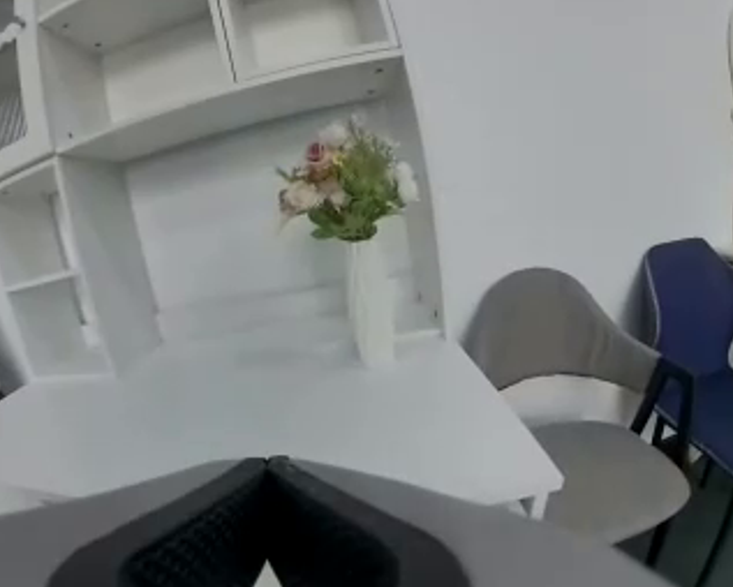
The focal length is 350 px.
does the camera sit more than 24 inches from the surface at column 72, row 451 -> nope
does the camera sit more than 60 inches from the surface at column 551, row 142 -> nope
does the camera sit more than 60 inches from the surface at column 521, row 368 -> nope
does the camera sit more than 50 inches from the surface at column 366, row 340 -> nope
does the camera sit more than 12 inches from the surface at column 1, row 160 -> yep
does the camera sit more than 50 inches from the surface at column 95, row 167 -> nope
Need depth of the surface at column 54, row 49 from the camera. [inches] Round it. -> ~18 inches
